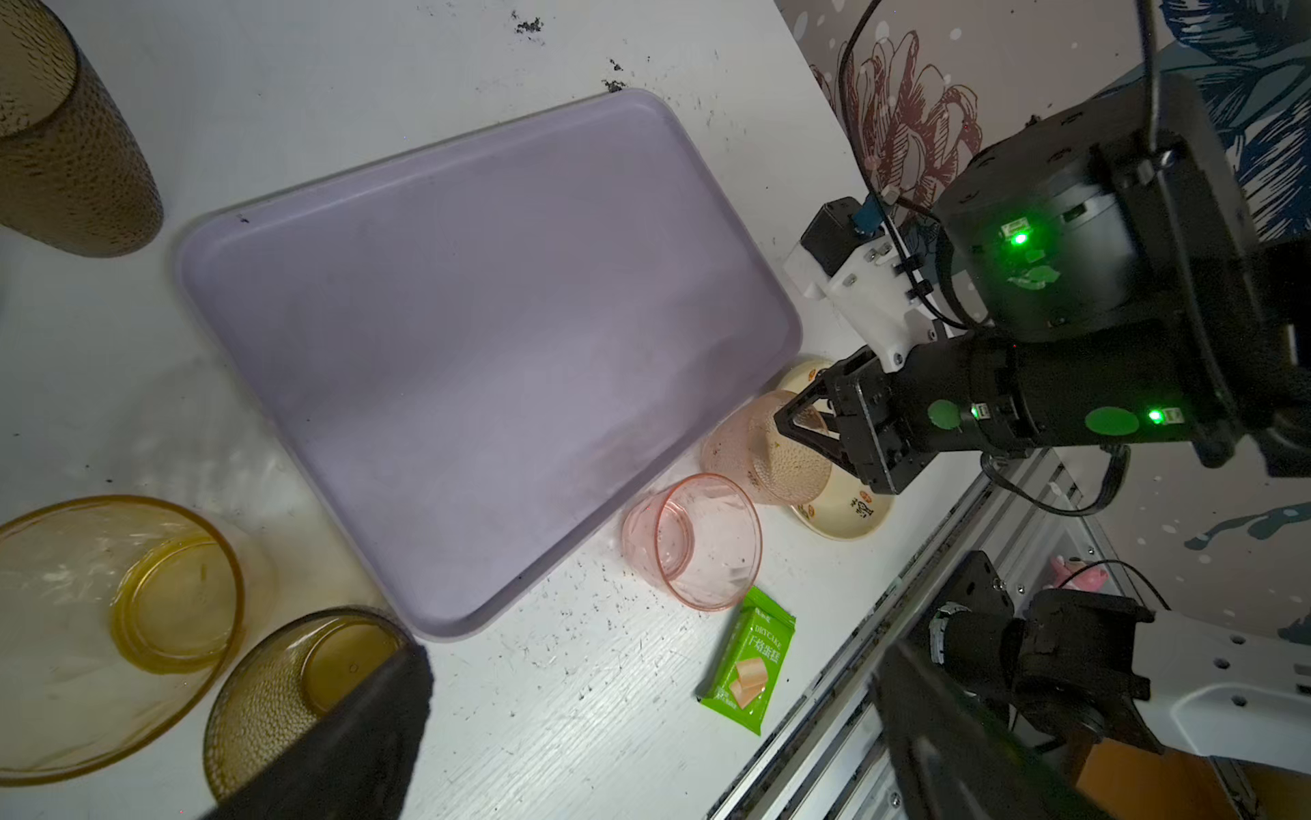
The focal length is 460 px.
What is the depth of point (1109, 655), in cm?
30.2
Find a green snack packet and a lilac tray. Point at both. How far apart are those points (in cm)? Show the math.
Green snack packet: pixel (752, 660), depth ≈ 33.3 cm
Lilac tray: pixel (482, 340), depth ≈ 31.9 cm
Difference across the image ≈ 28.5 cm
Depth difference = 33.3 - 31.9 = 1.4 cm
Distance = √(difference across the image² + depth difference²) = √(28.5² + 1.4²) = 28.5 cm
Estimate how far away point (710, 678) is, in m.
0.334
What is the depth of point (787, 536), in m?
0.390
